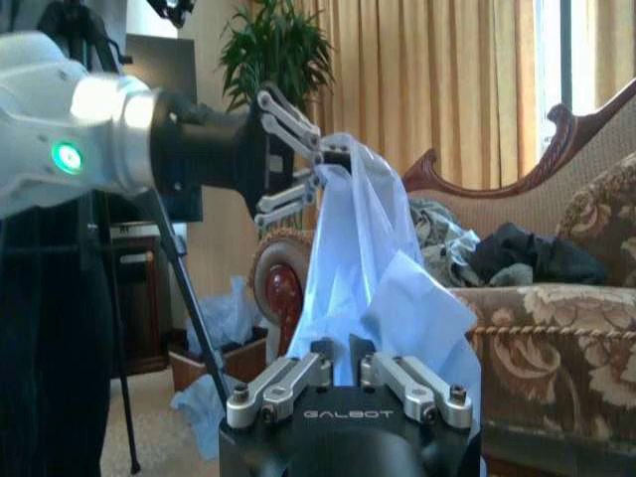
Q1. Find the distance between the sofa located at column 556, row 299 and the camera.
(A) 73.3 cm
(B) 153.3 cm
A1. A

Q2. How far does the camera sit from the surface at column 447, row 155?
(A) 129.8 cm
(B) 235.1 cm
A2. B

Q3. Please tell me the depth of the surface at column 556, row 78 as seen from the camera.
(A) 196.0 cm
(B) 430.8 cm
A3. A

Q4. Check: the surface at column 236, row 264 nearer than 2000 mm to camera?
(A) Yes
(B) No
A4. B

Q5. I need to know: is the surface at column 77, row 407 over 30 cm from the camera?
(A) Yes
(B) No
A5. A

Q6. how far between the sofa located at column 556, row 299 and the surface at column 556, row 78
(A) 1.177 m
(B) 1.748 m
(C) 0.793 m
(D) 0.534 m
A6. B

